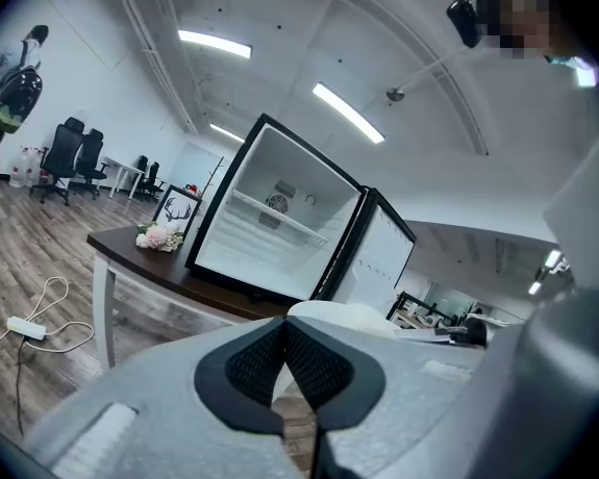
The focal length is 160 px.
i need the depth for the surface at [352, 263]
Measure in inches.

I'd say 19.9 inches.

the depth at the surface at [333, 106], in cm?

I'd estimate 174.3 centimetres.

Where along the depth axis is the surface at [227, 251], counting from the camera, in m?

Somewhere near 0.571 metres.

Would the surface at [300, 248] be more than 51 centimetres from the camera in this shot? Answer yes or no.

yes

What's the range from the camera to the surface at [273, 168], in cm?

58.2 centimetres from the camera.

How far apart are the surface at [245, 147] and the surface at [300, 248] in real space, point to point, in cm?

Approximately 46.3 centimetres.

